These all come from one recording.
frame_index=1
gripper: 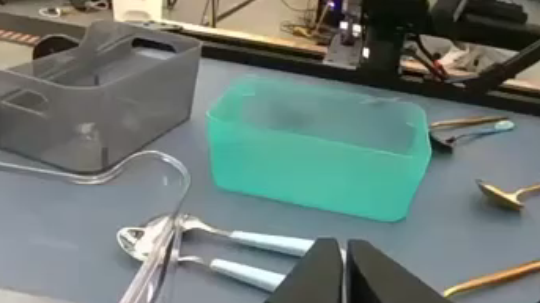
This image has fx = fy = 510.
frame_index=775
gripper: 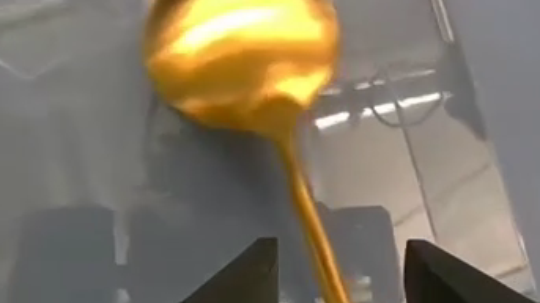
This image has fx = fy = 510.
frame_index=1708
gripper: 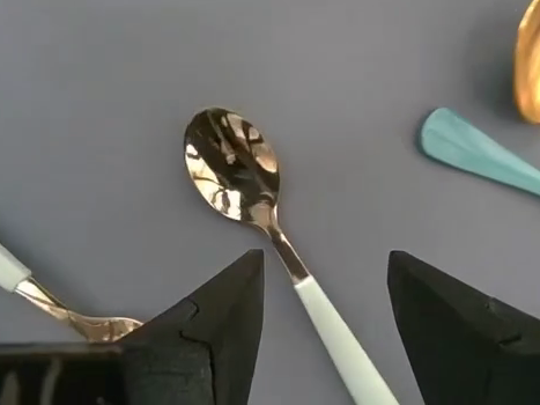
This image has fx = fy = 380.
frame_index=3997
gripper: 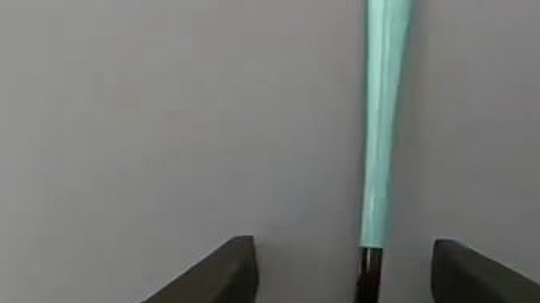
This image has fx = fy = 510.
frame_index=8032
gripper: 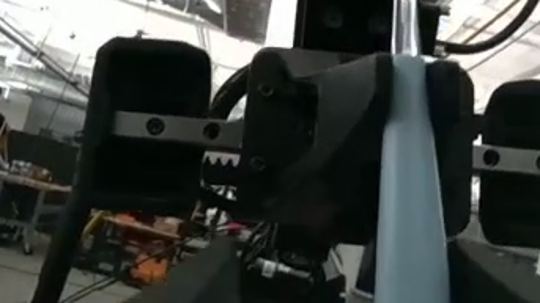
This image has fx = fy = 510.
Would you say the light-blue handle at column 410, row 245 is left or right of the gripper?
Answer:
right
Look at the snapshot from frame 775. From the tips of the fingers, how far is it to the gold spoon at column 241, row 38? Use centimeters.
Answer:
5.7 cm
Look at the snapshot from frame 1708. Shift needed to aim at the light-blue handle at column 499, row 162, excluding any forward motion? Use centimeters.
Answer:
7.1 cm to the right, then 1.9 cm up
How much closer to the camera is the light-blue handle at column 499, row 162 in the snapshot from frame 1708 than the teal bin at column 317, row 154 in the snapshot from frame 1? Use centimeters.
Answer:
25.7 cm
